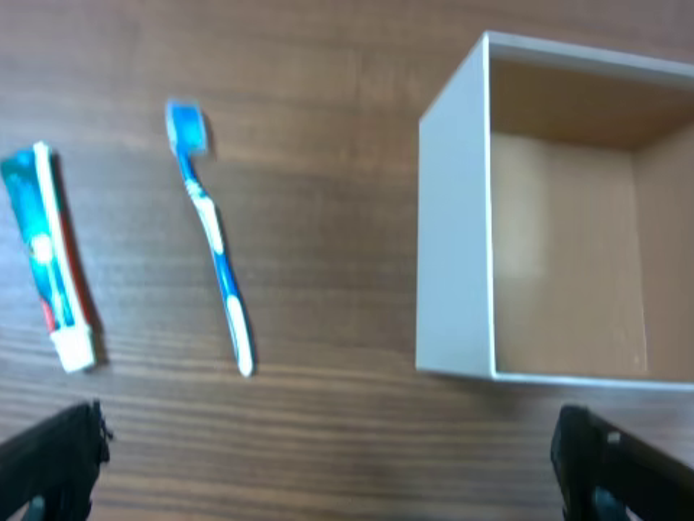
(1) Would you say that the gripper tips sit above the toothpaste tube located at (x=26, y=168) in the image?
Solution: No
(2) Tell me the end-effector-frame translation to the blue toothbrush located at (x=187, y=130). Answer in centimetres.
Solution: 9.5 cm left, 1.3 cm up and 25.0 cm forward
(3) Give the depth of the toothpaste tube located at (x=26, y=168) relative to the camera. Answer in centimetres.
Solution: About 29.3 cm
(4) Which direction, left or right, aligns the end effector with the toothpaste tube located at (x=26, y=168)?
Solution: Left
